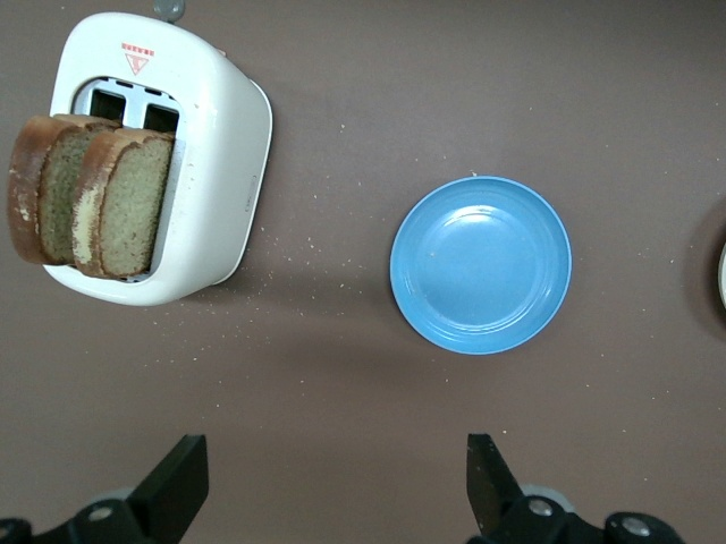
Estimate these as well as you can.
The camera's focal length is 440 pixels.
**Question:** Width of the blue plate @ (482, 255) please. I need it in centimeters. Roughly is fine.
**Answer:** ~20 cm.

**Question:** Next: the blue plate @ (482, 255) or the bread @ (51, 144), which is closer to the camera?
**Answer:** The bread.

